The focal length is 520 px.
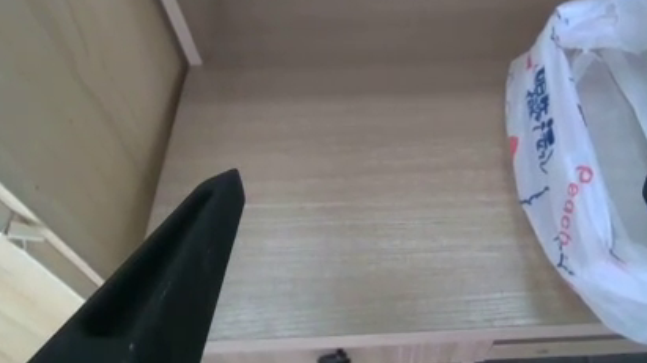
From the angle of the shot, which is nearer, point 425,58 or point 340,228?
point 340,228

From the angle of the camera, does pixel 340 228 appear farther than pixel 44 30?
Yes

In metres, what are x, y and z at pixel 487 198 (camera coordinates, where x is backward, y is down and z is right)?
(-0.486, 0.017, 0.157)

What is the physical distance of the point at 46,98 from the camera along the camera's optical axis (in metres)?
0.413

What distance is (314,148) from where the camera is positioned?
542mm

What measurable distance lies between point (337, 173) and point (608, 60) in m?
0.339

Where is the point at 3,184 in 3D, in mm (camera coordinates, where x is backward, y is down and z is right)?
(-372, 3, -208)

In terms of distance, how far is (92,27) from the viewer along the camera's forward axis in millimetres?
468

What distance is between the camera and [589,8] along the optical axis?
506 millimetres

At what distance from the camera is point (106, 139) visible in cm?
48.8

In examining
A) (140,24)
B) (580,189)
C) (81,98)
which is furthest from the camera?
(140,24)

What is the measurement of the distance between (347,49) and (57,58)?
31.2 cm

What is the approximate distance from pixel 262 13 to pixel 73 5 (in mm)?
276

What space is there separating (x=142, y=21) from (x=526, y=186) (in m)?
0.405

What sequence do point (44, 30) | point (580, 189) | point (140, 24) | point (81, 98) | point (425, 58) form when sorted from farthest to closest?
point (425, 58) > point (140, 24) > point (81, 98) > point (44, 30) > point (580, 189)

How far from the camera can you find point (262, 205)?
1.659 feet

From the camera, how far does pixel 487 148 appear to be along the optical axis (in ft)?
1.712

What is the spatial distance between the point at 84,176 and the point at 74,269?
0.253 ft

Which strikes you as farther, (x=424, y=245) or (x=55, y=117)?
(x=424, y=245)

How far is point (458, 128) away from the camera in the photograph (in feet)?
1.776

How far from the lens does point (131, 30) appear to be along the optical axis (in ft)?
1.730

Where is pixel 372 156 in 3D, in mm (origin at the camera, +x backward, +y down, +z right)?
(-530, -24, 50)
